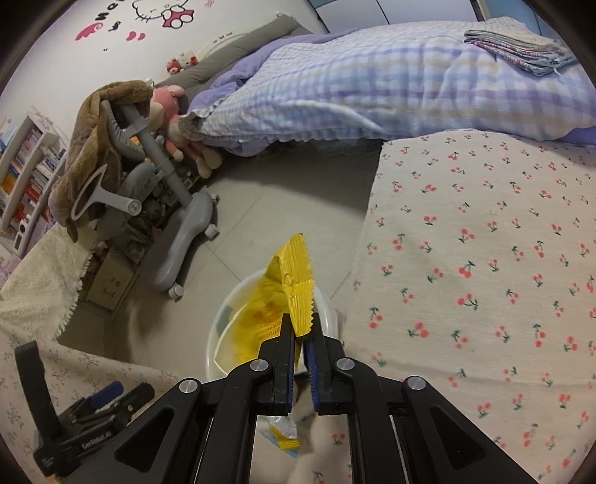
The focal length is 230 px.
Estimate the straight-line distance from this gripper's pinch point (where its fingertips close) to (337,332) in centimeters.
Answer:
7.5

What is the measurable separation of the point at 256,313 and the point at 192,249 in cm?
105.6

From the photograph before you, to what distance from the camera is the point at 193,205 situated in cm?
105.8

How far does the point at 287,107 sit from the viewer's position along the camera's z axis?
53.4cm

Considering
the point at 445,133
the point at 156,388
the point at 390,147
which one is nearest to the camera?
the point at 445,133

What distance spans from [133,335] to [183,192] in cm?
83.6

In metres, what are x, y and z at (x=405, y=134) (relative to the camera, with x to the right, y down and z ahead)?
(0.203, -0.247, 0.361)

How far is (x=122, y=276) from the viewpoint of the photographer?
1241mm

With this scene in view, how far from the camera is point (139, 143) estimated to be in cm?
82.2

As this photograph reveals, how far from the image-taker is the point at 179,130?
104.6cm

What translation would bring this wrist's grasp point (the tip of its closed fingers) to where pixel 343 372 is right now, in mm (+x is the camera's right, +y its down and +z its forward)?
(14, 2, -57)

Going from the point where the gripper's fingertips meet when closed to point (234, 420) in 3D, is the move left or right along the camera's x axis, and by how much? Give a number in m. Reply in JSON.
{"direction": "left", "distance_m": 0.019}

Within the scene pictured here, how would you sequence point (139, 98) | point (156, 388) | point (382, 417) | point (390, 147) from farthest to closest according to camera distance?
point (139, 98) > point (156, 388) > point (390, 147) > point (382, 417)

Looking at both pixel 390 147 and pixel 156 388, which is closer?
pixel 390 147

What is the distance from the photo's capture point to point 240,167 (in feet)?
4.286

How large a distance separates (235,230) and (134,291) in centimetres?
94.0

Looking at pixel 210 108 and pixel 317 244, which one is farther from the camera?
pixel 210 108

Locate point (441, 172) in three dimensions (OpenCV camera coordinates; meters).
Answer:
(0.166, -0.106, 0.217)

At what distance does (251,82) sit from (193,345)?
111.1cm

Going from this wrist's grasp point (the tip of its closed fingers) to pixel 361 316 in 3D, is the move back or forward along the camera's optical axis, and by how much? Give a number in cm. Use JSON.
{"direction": "forward", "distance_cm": 6.6}

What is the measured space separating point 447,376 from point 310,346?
0.119 m

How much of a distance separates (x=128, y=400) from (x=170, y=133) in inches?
57.35

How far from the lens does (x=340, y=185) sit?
781 mm

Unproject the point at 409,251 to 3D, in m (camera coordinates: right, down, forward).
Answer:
(0.103, -0.010, 0.199)

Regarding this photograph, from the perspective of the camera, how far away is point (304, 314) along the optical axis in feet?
0.335

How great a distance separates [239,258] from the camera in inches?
32.87
